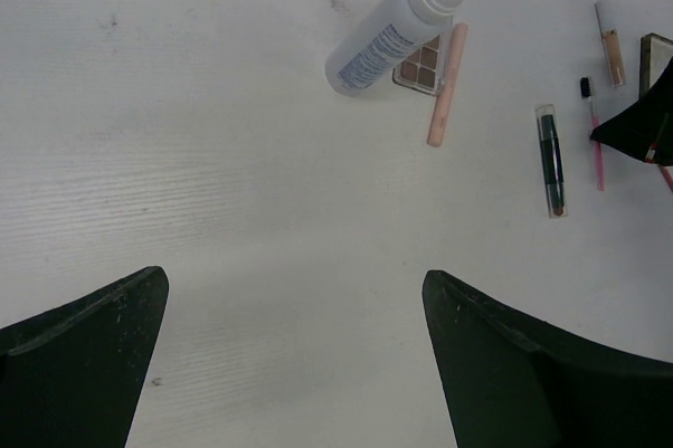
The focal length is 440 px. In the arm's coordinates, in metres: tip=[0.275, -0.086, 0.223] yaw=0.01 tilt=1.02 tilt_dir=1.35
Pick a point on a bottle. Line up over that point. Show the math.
Bottle: pixel (416, 10)
Where the gripper would land: (210, 272)
Offset right in the image ≈ 0.103 m
Offset up in the image ≈ 0.163 m
Image right, in the arm's axes = (cos(yaw), sin(yaw)) = (cos(0.01), sin(0.01)) = (1.000, 0.010)
Image up, in the arm's axes = (-sin(yaw), cos(yaw)) = (-0.010, 1.000)
Move = offset right × image right + offset up × image up = 0.103 × (1.000, 0.010) + 0.163 × (-0.010, 1.000) = (0.101, 0.164) m
New position = tip + move = (0.275, -0.086) + (0.101, 0.164) = (0.376, 0.078) m
Distance to move = √(0.101² + 0.164²) = 0.193 m
Lined up before the move (within 0.02 m)? 0.193 ≥ 0.02, so no
